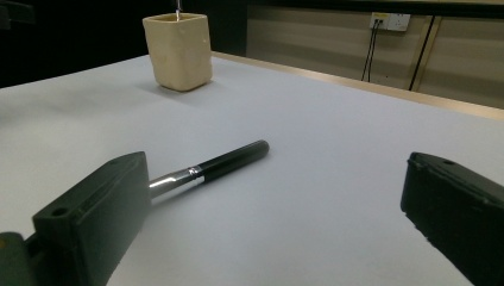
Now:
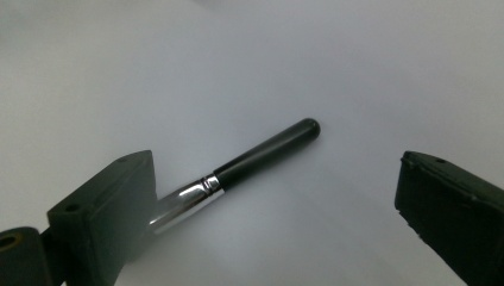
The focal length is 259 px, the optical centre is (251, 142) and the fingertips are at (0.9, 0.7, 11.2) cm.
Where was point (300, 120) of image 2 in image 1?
[256, 141]
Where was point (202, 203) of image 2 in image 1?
[187, 184]
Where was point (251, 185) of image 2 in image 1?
[223, 180]
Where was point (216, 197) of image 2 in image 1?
[198, 182]
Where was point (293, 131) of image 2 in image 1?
[251, 144]
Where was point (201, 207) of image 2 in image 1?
[185, 189]
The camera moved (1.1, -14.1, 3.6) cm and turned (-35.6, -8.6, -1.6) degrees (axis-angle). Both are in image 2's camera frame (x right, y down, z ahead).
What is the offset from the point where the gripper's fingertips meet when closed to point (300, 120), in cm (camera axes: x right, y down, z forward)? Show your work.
In image 1: (256, 141)
Lens distortion: small
Without the rotation = (256, 141) rotated by (35.6, 8.6, 1.6) degrees = (305, -46)
Shift in y = -46 − 120 = -166 px
Pixels from centre = -46 − 142 = -188 px
Depth = (focal length × move down − pixels from centre × move ahead) / shift = (259 × (-14.1) − (-188) × 3.6) / (-166) = (-3651.9 − (-676.8)) / (-166) = -2975.1 / (-166) = 17.9 cm
Right of the camera = (x − centre x) × depth / focal length = (300 − 251) × 17.9 / 259 = 3.4 cm
Down from the camera = (y − centre y) × depth / focal length = (120 − 142) × 17.9 / 259 = -1.5 cm
Offset = (right, down, depth) − fingertips = (3.4, -1.5, 17.9) − (0.9, 0.7, 11.2) = (2.5, -2.2, 6.7) cm
If I closed now, would that point be between the fingertips? no
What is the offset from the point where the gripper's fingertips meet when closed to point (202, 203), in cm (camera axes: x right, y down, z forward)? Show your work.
In image 1: (187, 184)
Lens distortion: small
Without the rotation = (187, 184) rotated by (35.6, 8.6, 1.6) degrees = (225, 13)
Shift in y = 13 − 203 = -190 px
Pixels from centre = 13 − 142 = -129 px
Depth = (focal length × move down − pixels from centre × move ahead) / shift = (259 × (-14.1) − (-129) × 3.6) / (-190) = (-3651.9 − (-464.4)) / (-190) = -3187.5 / (-190) = 16.8 cm
Right of the camera = (x − centre x) × depth / focal length = (202 − 251) × 16.8 / 259 = -3.2 cm
Down from the camera = (y − centre y) × depth / focal length = (203 − 142) × 16.8 / 259 = 4.0 cm
Offset = (right, down, depth) − fingertips = (-3.2, 4.0, 16.8) − (0.9, 0.7, 11.2) = (-4.1, 3.3, 5.6) cm
If I closed now, would that point be between the fingertips? no
